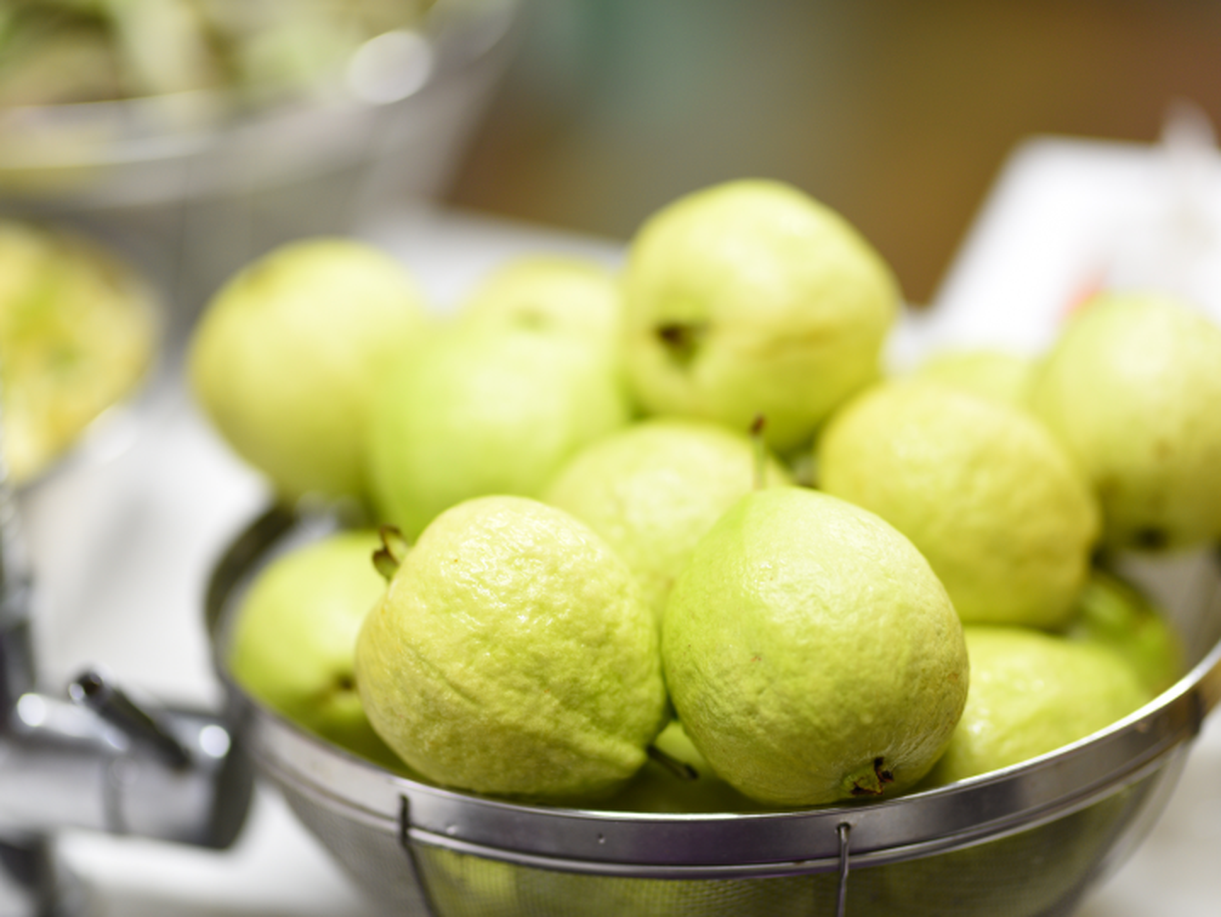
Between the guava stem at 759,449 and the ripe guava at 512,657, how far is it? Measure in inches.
3.7
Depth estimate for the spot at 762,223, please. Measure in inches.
19.8
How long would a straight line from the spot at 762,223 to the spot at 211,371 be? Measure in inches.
7.1
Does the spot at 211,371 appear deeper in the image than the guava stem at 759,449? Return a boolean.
true
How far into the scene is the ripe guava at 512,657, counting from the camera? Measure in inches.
16.0
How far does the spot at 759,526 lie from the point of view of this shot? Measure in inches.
16.2
